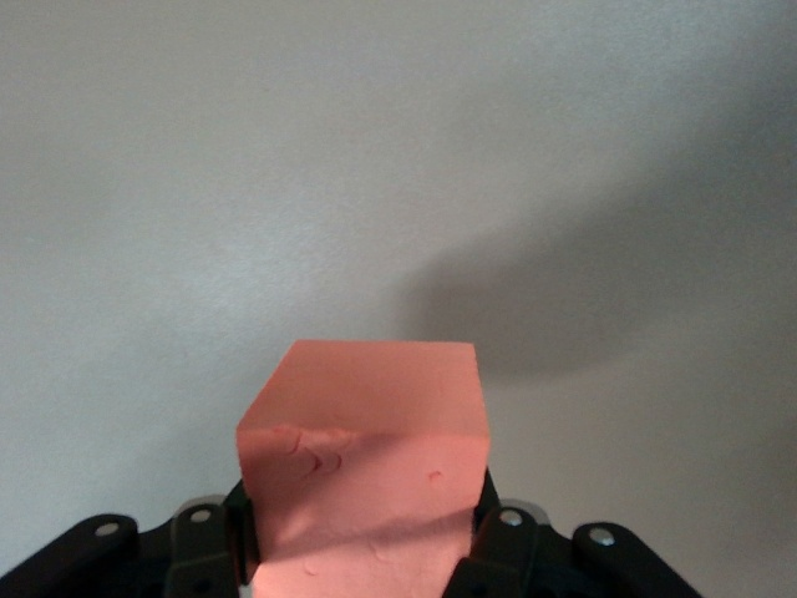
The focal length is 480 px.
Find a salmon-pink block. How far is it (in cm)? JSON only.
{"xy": [364, 439], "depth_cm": 11.6}
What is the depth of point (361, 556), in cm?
12.8
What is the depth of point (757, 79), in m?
0.20
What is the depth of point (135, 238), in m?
0.24
